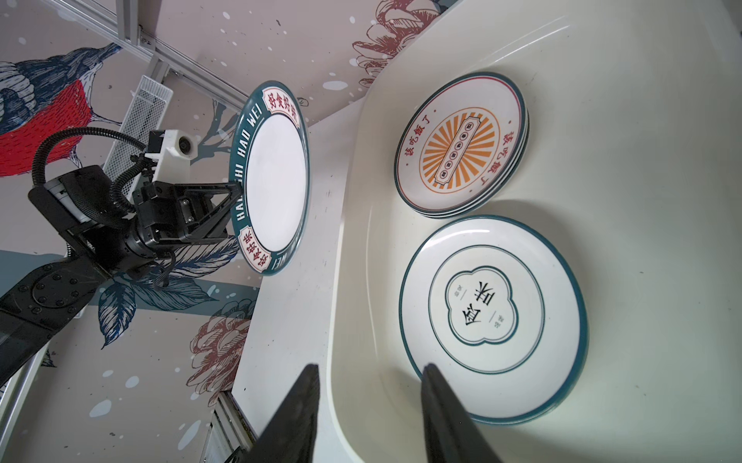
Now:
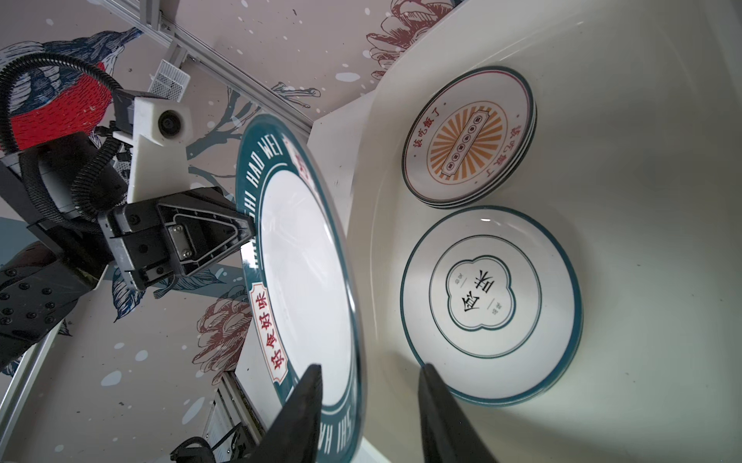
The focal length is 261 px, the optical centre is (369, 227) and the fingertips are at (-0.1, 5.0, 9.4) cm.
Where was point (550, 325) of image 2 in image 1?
[556, 338]
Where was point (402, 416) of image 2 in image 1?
[404, 433]
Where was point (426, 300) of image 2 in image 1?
[426, 313]
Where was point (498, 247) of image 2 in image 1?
[497, 257]
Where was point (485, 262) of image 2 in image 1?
[484, 274]
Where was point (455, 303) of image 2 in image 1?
[456, 317]
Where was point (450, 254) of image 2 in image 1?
[448, 265]
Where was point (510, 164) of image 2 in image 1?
[505, 170]
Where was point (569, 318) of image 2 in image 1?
[574, 330]
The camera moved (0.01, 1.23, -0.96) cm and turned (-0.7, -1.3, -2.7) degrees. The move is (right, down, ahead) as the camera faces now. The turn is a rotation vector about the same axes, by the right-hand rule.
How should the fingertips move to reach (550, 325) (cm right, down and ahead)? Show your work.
In image 1: (556, 338)
Lens distortion: small
Without the rotation = (556, 338) rotated by (0.7, 1.3, 2.7) degrees = (559, 345)
Parallax in y = 345 - 325 = 20 px
Pixels from centre = 345 - 227 = 118 px
Depth = (focal length × move down - pixels from centre × move ahead) / parallax = (261 × 1.23 - 118 × (-0.96)) / 20 = (321.03 - (-113.28)) / 20 = 434.31 / 20 = 21.7 cm
Right of the camera ≈ 15.1 cm
Down from the camera ≈ 7.7 cm
From the fingertips = (right, down, depth) - fingertips = (15.1, 7.7, 21.7) - (-0.1, 5.0, 9.4) = (15.2, 2.7, 12.3) cm
Between the fingers? no
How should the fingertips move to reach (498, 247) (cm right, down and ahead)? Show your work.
In image 1: (497, 257)
Lens distortion: small
Without the rotation = (497, 257) rotated by (0.7, 1.3, 2.7) degrees = (503, 260)
Parallax in y = 260 - 247 = 13 px
Pixels from centre = 260 - 227 = 33 px
Depth = (focal length × move down - pixels from centre × move ahead) / parallax = (261 × 1.23 - 33 × (-0.96)) / 13 = (321.03 - (-31.68)) / 13 = 352.71 / 13 = 27.1 cm
Right of the camera = (x - centre x) × depth / focal length = (498 - 369) × 27.1 / 261 = 13.4 cm
Down from the camera = (y - centre y) × depth / focal length = (247 - 227) × 27.1 / 261 = 2.1 cm
From the fingertips = (right, down, depth) - fingertips = (13.4, 2.1, 27.1) - (-0.1, 5.0, 9.4) = (13.5, -2.9, 17.7) cm
Between the fingers? no
